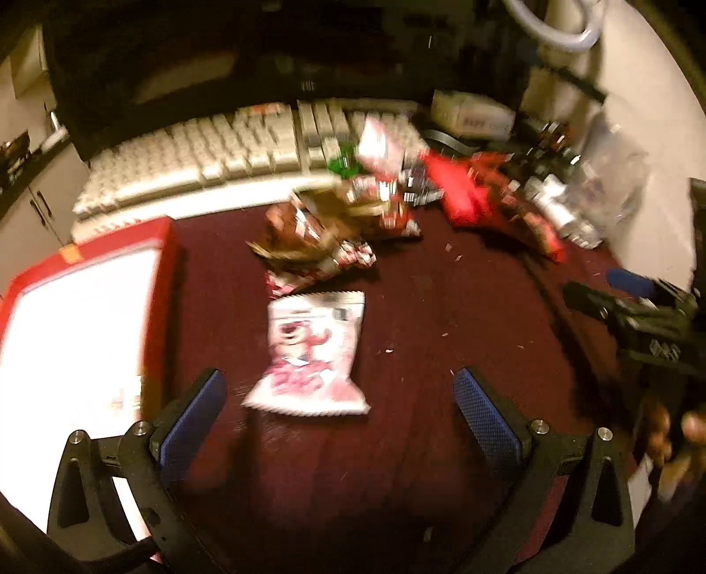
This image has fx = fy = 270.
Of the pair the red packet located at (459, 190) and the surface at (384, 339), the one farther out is the red packet located at (459, 190).
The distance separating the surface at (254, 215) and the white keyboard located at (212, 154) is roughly 11.1 cm.
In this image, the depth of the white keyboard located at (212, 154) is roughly 26.3 cm.
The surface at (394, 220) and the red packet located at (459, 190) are 9.2 cm apart.
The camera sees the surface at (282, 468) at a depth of 12.1 cm.
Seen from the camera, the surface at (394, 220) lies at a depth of 21.3 cm.
